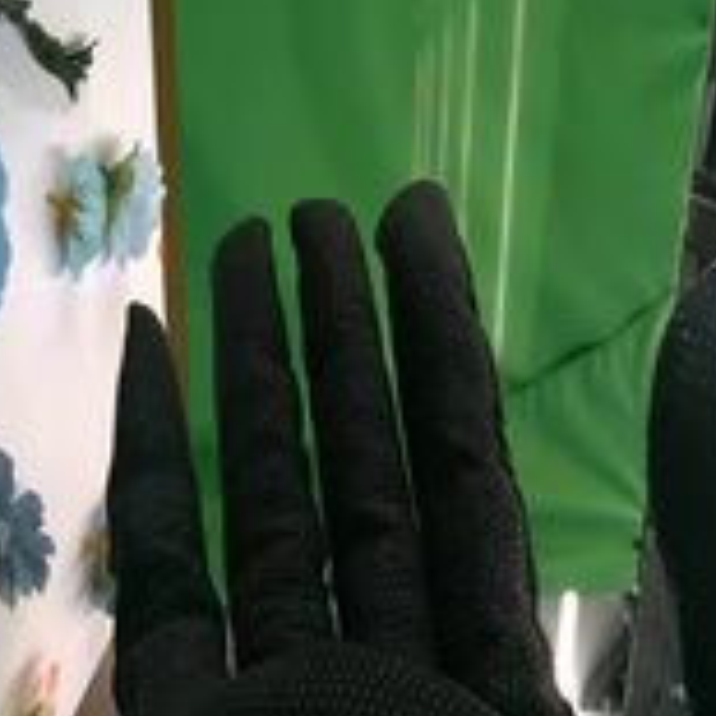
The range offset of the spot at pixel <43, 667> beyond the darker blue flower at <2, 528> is 5.6cm.
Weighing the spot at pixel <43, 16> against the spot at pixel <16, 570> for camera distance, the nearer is the spot at pixel <16, 570>.
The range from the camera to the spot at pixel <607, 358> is 164.0cm.
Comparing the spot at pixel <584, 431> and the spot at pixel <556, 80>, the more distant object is the spot at pixel <584, 431>.
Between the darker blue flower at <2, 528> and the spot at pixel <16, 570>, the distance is 1.3cm.
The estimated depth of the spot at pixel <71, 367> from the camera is 32.4cm.
